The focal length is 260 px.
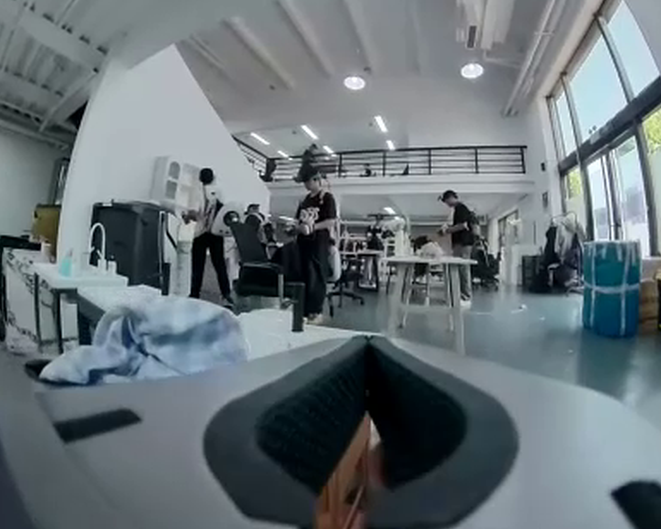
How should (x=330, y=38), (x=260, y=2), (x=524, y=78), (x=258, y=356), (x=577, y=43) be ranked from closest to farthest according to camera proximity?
(x=258, y=356) → (x=260, y=2) → (x=577, y=43) → (x=524, y=78) → (x=330, y=38)

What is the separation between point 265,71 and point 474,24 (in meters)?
5.73

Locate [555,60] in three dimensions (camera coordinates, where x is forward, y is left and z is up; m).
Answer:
(2.833, -4.270, 3.758)

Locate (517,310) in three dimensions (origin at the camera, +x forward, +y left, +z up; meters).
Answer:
(3.192, -2.632, -0.762)

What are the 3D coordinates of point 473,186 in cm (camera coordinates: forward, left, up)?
(564.6, -355.4, 187.4)

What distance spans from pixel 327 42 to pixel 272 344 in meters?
7.20

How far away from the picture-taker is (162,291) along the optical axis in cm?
129.7

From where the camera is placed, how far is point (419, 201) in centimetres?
669.5

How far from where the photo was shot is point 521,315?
286.0 centimetres

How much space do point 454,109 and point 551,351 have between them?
6355 millimetres

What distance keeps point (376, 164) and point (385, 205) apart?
121.0cm

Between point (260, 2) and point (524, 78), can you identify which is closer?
point (260, 2)

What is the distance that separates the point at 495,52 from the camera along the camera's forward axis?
12.468ft

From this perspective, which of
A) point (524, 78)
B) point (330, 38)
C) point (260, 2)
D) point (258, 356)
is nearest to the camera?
point (258, 356)

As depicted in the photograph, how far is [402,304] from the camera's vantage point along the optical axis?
1677 mm

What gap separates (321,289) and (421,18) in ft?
18.94

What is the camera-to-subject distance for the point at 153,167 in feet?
10.53

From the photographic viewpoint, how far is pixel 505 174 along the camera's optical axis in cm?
531.3

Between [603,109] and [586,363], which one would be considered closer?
[586,363]

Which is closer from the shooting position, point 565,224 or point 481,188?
point 565,224

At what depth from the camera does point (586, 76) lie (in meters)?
2.44

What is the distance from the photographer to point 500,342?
6.746 feet

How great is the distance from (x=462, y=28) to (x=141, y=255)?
20.252ft
